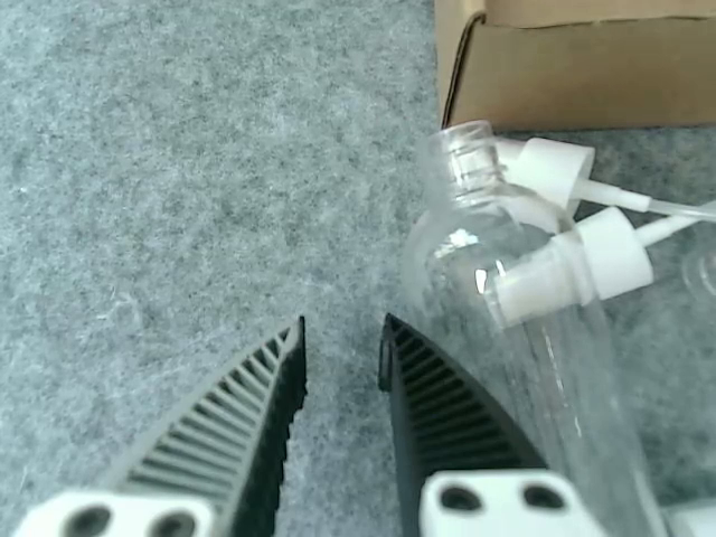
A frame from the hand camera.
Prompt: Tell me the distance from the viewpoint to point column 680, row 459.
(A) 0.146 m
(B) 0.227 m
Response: A

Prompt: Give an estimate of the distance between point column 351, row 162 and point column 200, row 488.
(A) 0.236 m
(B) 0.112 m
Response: B

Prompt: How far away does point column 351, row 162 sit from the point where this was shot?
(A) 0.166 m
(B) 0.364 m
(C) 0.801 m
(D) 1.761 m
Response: A

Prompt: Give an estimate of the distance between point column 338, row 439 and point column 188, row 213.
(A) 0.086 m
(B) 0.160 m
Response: A

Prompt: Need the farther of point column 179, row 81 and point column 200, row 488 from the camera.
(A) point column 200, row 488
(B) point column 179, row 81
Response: B

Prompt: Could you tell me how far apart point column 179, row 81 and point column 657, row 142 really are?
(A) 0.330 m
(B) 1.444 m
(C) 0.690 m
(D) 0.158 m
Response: D

